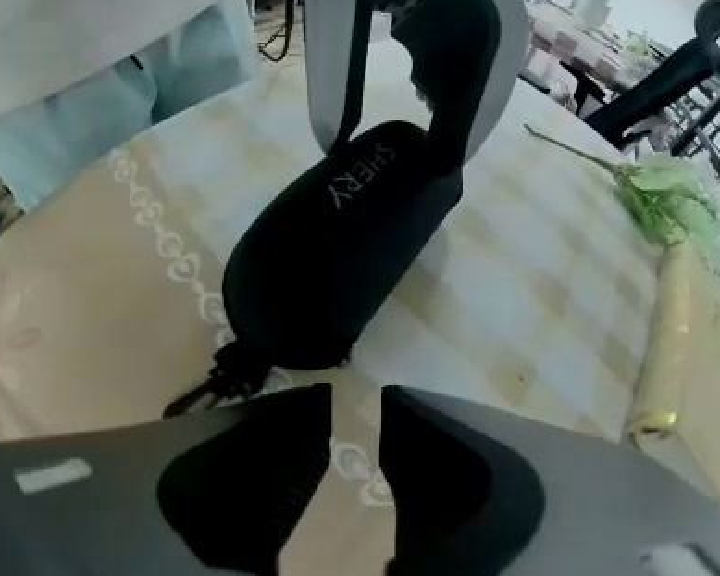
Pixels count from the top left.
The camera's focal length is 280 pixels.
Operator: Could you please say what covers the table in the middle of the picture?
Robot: It is a checked tablecloth with a decorative chain-like border.
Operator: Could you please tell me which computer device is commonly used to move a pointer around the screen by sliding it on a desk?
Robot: A mouse
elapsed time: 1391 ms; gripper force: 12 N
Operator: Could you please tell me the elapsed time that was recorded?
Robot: The elapsed time was 1391 ms.
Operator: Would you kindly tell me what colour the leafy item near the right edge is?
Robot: The leafy item is green.
Operator: Give me the range from the camera to the case near 328,250. Give it in metres.
Robot: It's roughly 0.100 meters from the lens.
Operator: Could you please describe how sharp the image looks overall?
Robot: Somewhat soft and blurry
